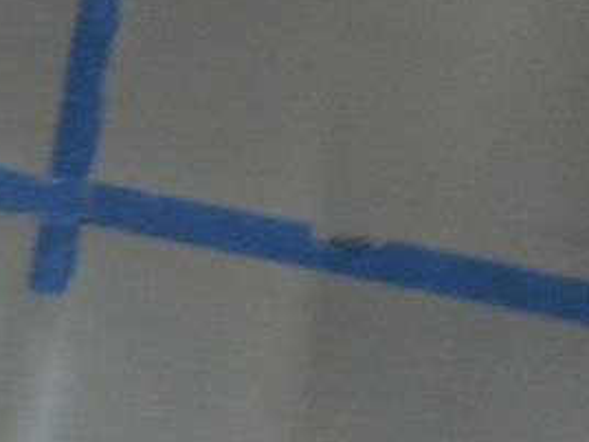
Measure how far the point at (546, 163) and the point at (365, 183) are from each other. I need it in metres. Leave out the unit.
0.040
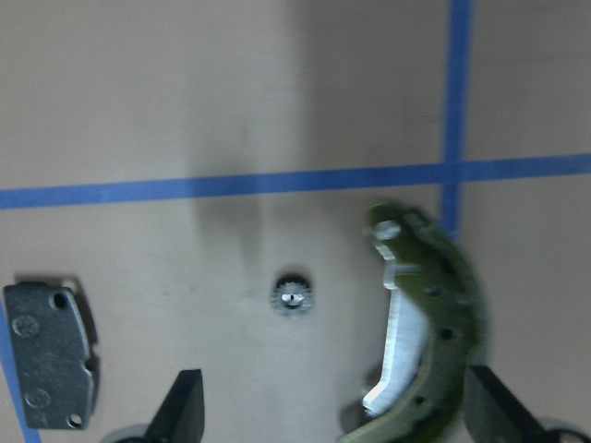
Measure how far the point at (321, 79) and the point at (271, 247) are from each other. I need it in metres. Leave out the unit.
0.089
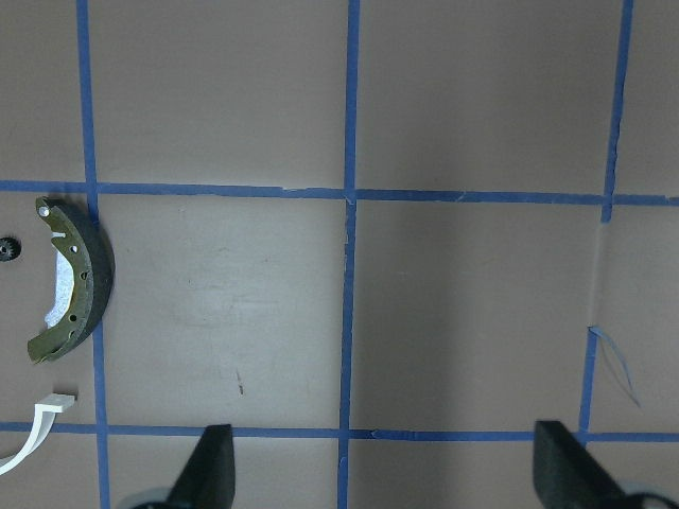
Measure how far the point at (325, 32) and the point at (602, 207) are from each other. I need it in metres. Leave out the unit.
0.302
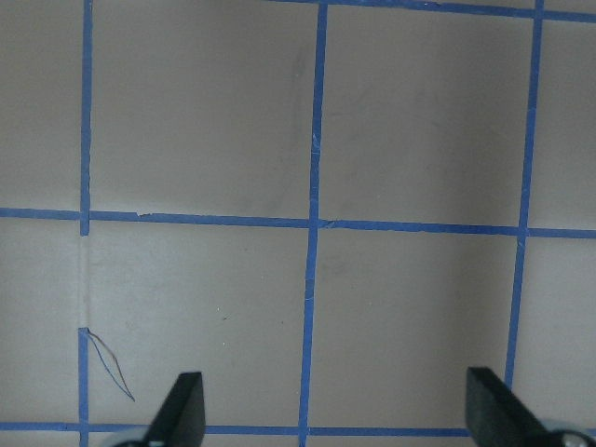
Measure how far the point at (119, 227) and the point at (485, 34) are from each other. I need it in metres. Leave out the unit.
0.451
